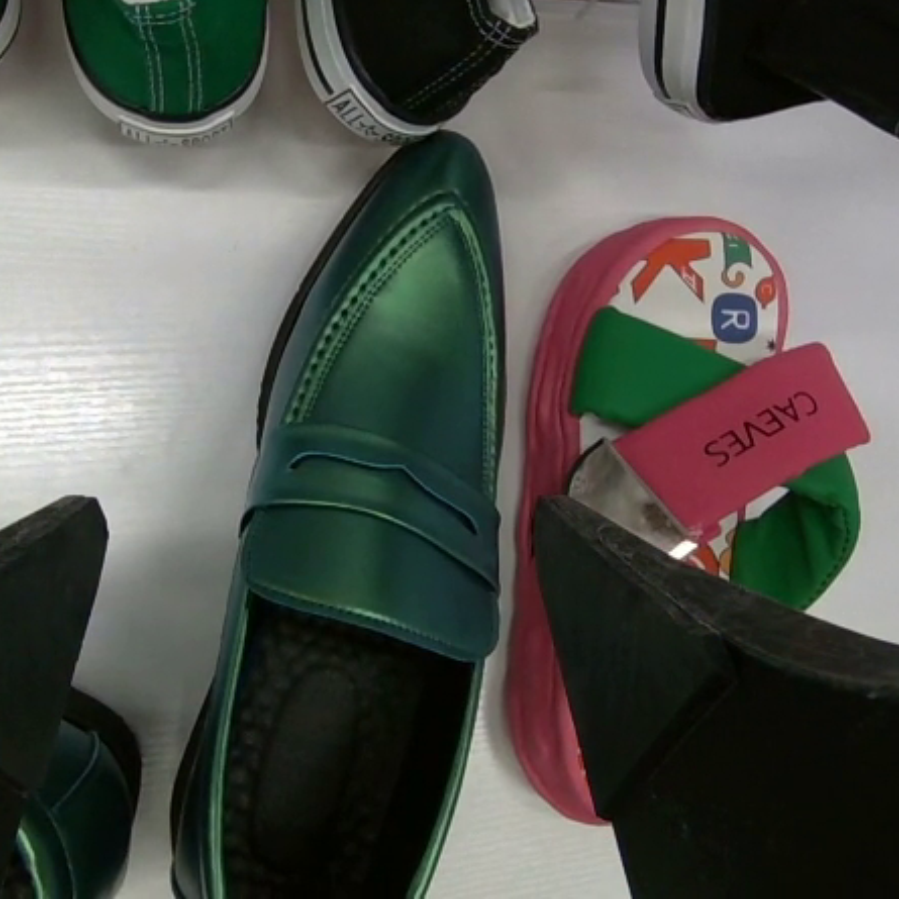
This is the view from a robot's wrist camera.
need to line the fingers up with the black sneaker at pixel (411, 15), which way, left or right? Right
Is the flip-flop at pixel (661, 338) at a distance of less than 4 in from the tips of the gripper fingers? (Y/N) N
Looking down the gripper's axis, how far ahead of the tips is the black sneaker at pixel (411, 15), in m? 0.175 m
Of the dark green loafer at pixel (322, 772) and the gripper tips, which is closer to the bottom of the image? The dark green loafer at pixel (322, 772)
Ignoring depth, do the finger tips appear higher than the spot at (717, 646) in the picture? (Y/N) Y
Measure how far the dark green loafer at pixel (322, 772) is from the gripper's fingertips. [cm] 16.8 cm
